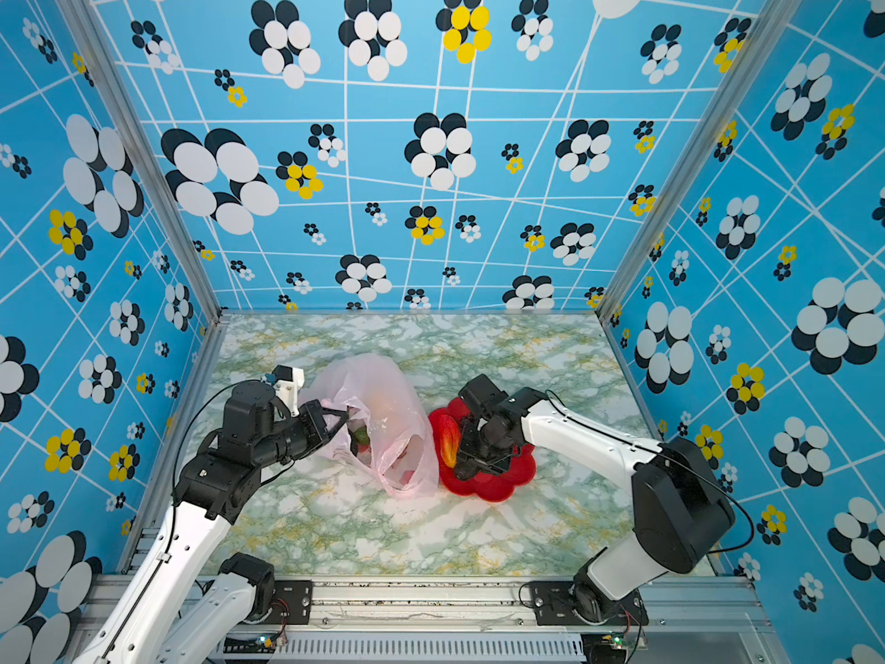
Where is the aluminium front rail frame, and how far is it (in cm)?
(354, 621), 74.0 cm
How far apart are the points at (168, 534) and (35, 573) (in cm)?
39.6
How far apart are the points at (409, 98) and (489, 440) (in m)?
0.694
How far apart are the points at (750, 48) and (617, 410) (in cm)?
75.3
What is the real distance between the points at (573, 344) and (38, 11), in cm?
129.8
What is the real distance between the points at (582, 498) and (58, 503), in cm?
99.2
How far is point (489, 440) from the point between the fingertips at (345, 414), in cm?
26.1
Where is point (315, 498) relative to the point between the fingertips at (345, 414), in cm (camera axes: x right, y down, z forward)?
-8.3, 21.0, 17.1
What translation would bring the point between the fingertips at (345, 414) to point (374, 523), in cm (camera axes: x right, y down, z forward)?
4.6, 24.9, 14.0
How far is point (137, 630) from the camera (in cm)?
40.4
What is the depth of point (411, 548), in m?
0.816
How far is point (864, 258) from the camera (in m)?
0.587
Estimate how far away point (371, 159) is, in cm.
92.7
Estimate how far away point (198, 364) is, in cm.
116.6
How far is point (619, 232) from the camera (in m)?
1.050
